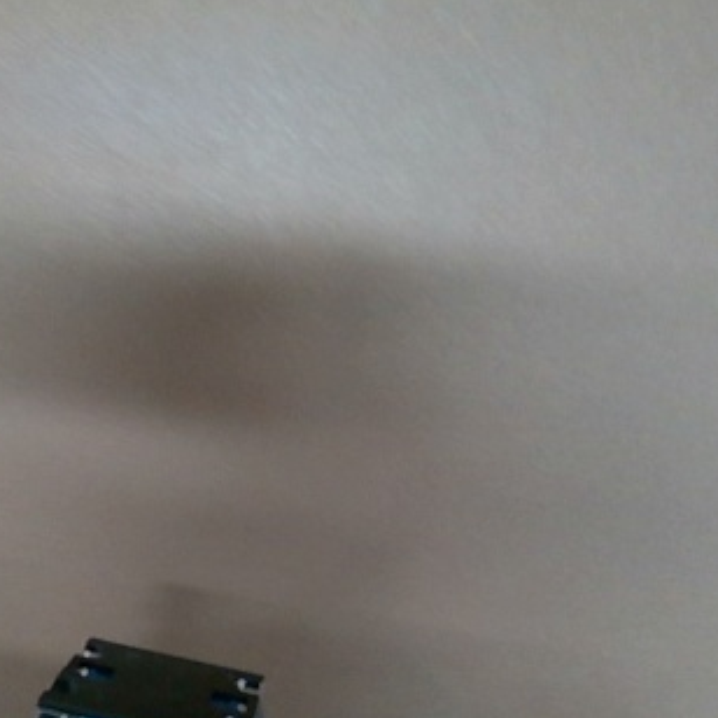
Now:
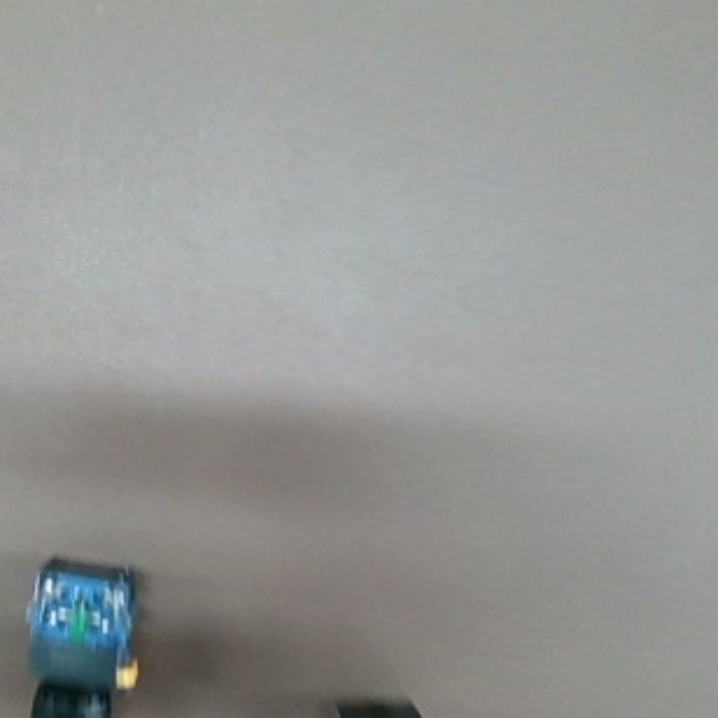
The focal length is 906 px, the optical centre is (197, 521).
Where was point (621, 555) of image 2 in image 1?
out of view
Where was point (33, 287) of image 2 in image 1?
[204, 182]
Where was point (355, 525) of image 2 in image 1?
[697, 617]
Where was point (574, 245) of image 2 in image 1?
out of view
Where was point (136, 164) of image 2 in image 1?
out of view
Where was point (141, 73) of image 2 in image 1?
out of view
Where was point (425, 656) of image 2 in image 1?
out of view
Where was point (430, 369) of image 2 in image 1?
out of view
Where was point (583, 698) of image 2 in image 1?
out of view
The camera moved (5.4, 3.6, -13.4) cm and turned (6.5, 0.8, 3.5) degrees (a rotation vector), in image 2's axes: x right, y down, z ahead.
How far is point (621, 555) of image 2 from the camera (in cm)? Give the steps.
Match in image 1: out of view, so can't triangulate
Depth: about 33.3 cm
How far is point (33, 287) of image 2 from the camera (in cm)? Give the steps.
Match in image 1: (204, 182)
Lens distortion: small
With the camera's turn undone = (204, 182) rotated by (-6.5, -0.8, -3.5) degrees = (174, 295)
Shift in x = 174 - 33 = 141 px
Pixels from centre = 174 - 197 = -23 px
Depth = (focal length * move right - pixels from centre * move ahead) / shift = (906 * 5.4 - (-23) * (-13.4)) / 141 = (4892.4 - 308.2) / 141 = 4584.2 / 141 = 32.5 cm
